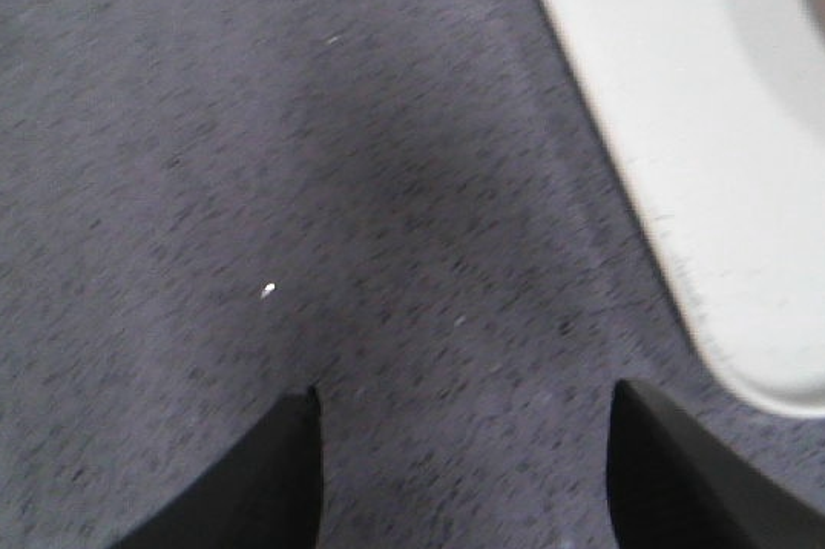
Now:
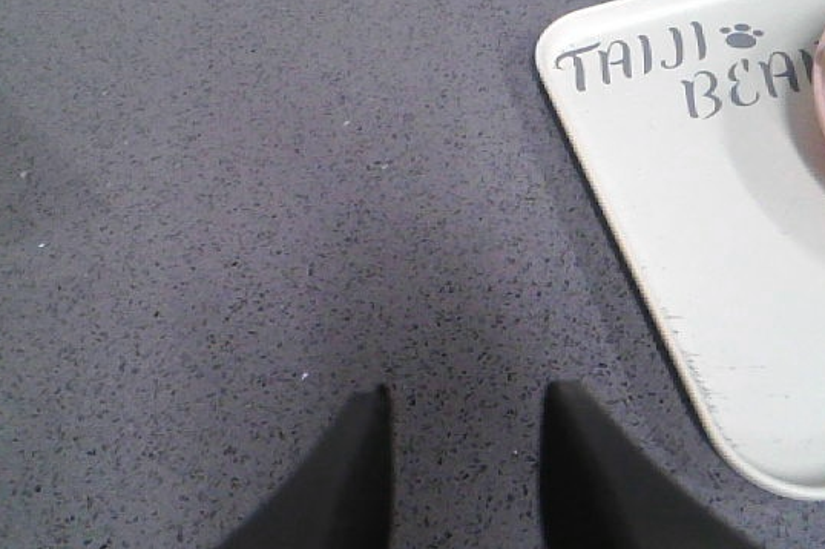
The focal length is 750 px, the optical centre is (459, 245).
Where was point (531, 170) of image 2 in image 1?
[503, 41]
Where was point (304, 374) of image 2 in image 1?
[266, 290]
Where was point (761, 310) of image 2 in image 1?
[758, 204]
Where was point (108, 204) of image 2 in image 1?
[19, 94]
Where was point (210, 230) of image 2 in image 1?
[140, 124]
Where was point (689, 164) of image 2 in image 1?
[683, 30]
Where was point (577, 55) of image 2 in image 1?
out of view
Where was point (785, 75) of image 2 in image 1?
out of view
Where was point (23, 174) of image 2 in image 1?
out of view
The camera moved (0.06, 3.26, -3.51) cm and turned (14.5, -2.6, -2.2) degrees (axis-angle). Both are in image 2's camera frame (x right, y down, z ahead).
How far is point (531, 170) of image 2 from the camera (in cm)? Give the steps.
Same point in image 1: (503, 41)
Lens distortion: small
Without the rotation = (503, 41) rotated by (-14.5, 2.6, 2.2) degrees = (539, 238)
Parallax in y = 238 − 170 = 68 px
Pixels from centre = 238 − 245 = -7 px
Depth = (focal length × move down − pixels from centre × move ahead) / parallax = (750 × 3.26 − (-7) × (-3.51)) / 68 = (2445 − 24.57) / 68 = 2420.43 / 68 = 35.6 cm
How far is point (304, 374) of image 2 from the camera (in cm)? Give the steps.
Same point in image 1: (266, 290)
Lens distortion: small
Without the rotation = (266, 290) rotated by (-14.5, 2.6, 2.2) degrees = (288, 479)
Parallax in y = 479 − 374 = 105 px
Pixels from centre = 479 − 245 = 234 px
Depth = (focal length × move down − pixels from centre × move ahead) / parallax = (750 × 3.26 − 234 × (-3.51)) / 105 = (2445 − (-821.34)) / 105 = 3266.34 / 105 = 31.1 cm
